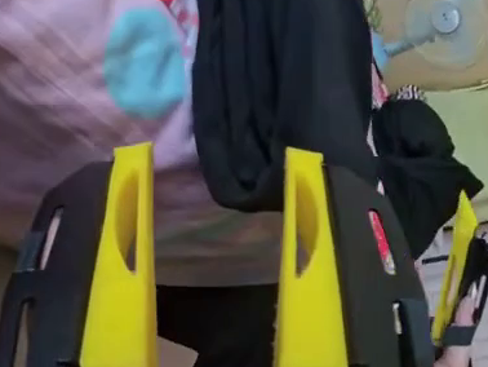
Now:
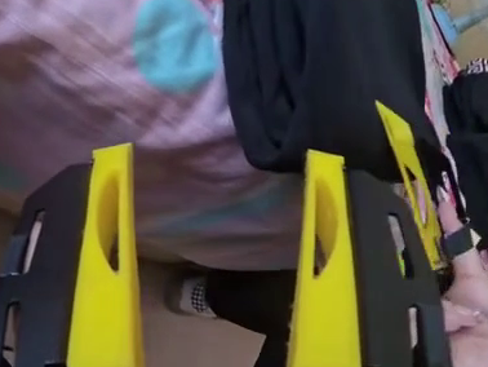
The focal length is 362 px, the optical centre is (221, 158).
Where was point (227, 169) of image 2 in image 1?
[184, 197]
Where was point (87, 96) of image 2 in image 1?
[46, 114]
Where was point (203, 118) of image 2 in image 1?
[168, 145]
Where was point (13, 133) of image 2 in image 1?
out of view
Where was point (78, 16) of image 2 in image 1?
[48, 24]
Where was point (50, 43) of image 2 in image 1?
[13, 52]
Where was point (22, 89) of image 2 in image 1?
out of view
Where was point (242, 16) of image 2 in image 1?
[214, 39]
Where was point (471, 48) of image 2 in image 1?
[400, 73]
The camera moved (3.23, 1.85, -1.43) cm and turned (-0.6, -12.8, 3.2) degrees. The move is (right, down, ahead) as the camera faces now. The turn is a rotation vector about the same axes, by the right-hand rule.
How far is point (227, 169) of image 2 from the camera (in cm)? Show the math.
Same point in image 1: (184, 197)
Lens distortion: small
Without the rotation = (184, 197) rotated by (0.6, 12.8, -3.2) degrees = (267, 193)
Parallax in x = 267 - 227 = 40 px
Pixels from centre = 267 - 221 = 46 px
Depth = (focal length * move right - pixels from centre * move ahead) / parallax = (362 * 3.23 - 46 * (-1.43)) / 40 = (1169.26 - (-65.78)) / 40 = 1235.04 / 40 = 30.9 cm
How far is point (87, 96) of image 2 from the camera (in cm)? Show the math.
Same point in image 1: (46, 114)
Lens distortion: too large to triangulate
Depth by eye ≈ 23.3 cm
